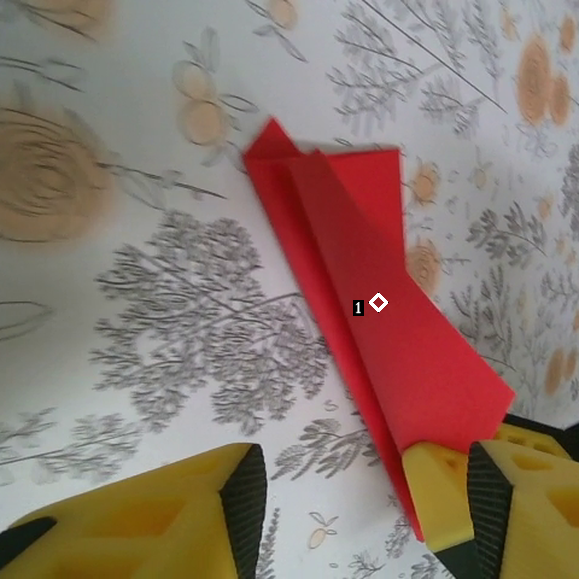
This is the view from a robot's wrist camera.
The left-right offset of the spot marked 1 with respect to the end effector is 0.004m to the right.
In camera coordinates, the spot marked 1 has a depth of 0.142m.
